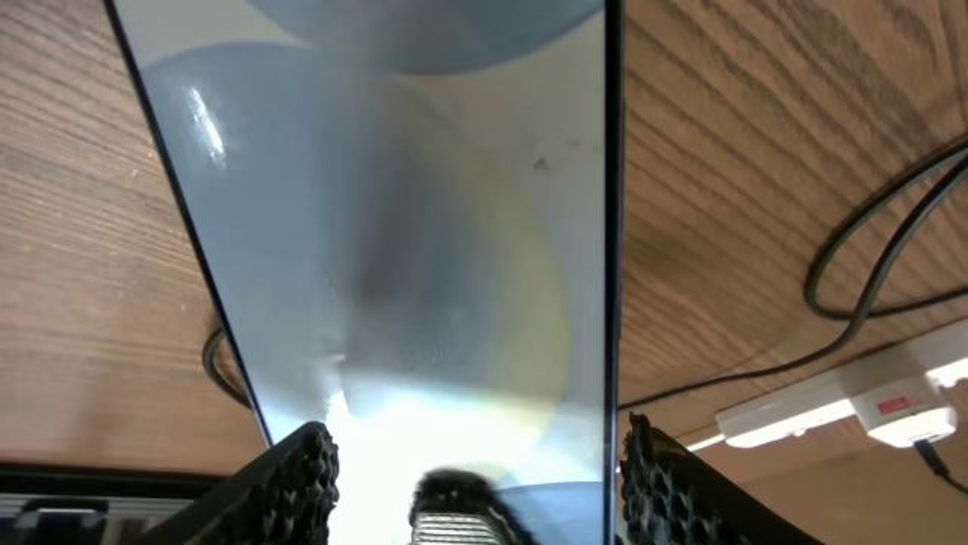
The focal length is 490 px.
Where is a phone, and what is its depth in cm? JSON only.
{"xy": [387, 130], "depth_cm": 6.4}
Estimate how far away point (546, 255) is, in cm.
7.1
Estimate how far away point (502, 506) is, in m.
0.094
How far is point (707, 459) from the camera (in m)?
0.571
